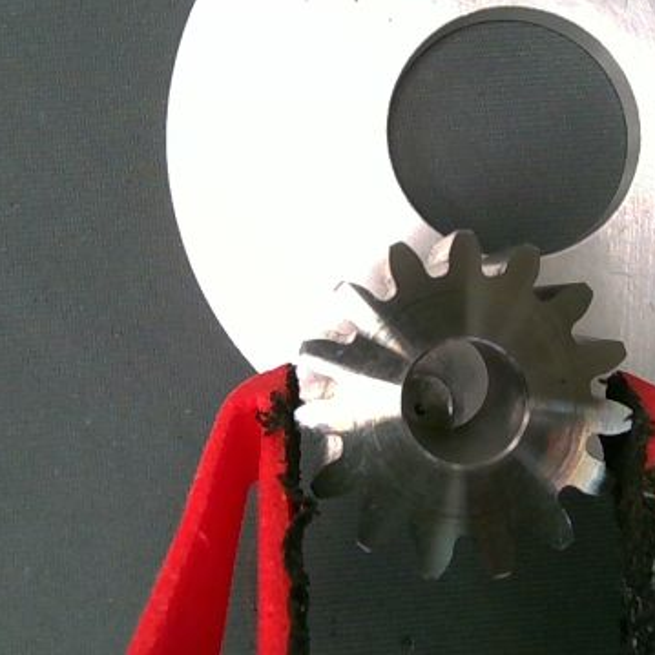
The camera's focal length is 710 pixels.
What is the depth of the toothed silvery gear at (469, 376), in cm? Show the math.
Actual size ≈ 3.9 cm
Edge pixels: (397, 531), (530, 247)
Size in pixels = √((530 − 397)² + (531 − 247)²) = 314 px
Depth = focal length × actual size ÷ size in pixels = 710 × 3.9 ÷ 314 = 8.8 cm
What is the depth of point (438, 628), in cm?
13.6
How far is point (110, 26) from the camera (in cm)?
14.3
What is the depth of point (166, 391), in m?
0.138
